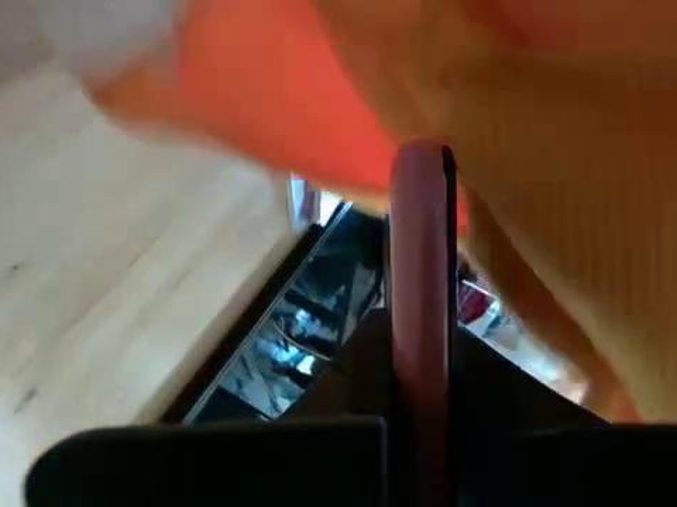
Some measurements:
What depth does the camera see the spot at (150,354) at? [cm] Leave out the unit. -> 40.3
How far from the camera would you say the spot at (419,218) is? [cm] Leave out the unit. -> 7.7
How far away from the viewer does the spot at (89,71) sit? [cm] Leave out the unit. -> 21.9
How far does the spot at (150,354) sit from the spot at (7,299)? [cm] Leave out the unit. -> 17.2
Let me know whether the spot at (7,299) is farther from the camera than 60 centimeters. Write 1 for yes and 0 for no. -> 0
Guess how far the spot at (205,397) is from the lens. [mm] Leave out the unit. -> 518
